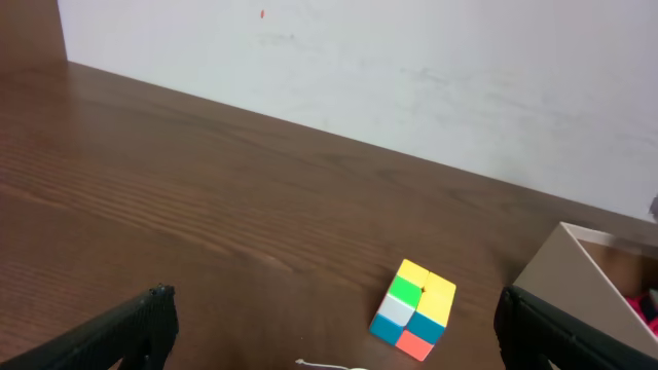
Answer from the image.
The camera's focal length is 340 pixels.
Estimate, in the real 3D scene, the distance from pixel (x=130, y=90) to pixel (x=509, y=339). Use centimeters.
66.5
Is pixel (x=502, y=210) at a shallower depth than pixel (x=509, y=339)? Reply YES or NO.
NO
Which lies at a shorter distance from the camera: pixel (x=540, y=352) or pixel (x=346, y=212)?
pixel (x=540, y=352)
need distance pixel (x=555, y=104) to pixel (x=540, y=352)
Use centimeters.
59.0
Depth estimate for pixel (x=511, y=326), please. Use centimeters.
8.7
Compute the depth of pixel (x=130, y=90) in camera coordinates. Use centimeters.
57.8
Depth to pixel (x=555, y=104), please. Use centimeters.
54.2
